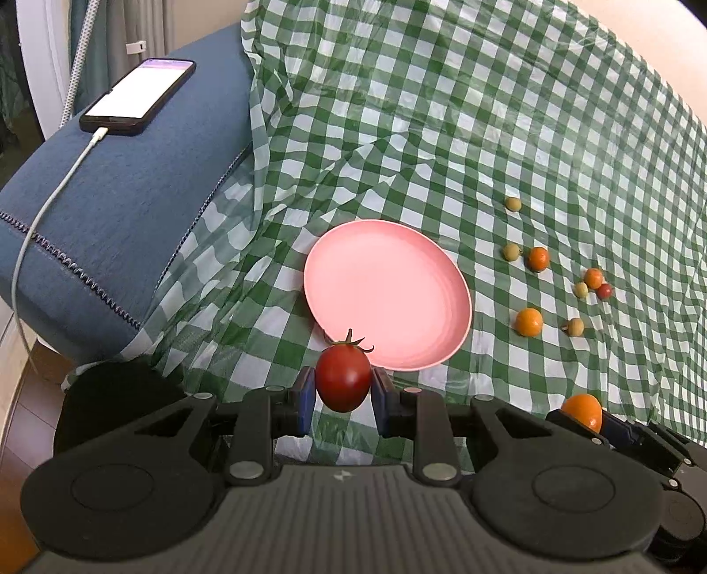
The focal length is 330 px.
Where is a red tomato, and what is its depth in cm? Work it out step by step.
Pixel: (342, 373)
Opposite edges: (343, 343), (343, 412)
Span in the image = 412 - 343 = 69 px
Actual span ~ 3.1 cm
Distance from the camera = focal length * actual span / span in the image = 330 * 3.1 / 69 = 14.8 cm
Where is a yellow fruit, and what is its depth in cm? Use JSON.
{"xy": [529, 321], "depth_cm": 37.9}
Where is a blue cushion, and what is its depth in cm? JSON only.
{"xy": [133, 198], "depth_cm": 22.4}
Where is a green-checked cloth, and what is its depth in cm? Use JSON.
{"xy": [418, 112], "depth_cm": 55.5}
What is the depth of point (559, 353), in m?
0.390
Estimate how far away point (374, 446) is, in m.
0.294
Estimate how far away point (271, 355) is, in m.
0.314
